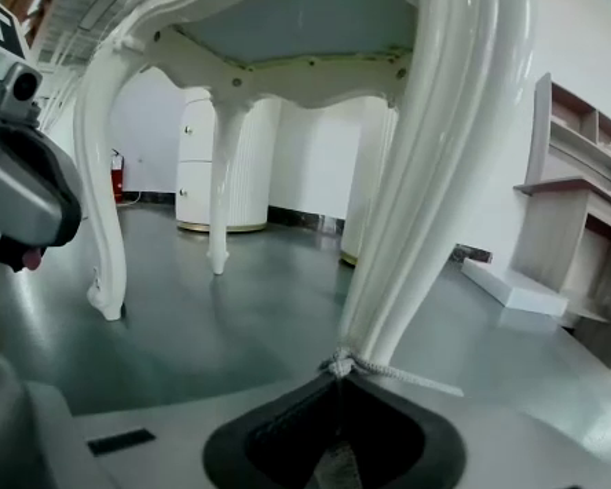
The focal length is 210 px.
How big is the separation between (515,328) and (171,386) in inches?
23.18

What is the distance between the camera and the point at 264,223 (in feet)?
3.130

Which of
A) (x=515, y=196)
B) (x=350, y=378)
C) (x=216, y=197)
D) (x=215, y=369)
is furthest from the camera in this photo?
(x=515, y=196)

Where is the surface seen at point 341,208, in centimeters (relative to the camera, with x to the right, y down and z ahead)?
(18.3, -18.5, 104.6)

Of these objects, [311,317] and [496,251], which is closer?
[311,317]

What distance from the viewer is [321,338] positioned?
0.256 metres

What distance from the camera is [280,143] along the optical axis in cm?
111.0

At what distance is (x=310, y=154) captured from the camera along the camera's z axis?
3.480ft

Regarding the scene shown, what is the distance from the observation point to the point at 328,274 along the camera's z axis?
49.2 centimetres

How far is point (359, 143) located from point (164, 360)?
2.056 ft

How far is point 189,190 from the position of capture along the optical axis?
74.7 cm

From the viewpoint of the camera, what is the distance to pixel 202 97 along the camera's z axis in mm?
661

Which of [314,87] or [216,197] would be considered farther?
[216,197]

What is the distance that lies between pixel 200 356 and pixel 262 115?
832 millimetres

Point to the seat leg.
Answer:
(431, 161)

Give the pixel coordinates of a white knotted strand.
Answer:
[350, 365]

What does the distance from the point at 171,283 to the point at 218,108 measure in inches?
12.80

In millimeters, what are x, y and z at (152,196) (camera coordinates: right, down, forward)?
(-1371, -447, 1689)

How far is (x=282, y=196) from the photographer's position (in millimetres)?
1165
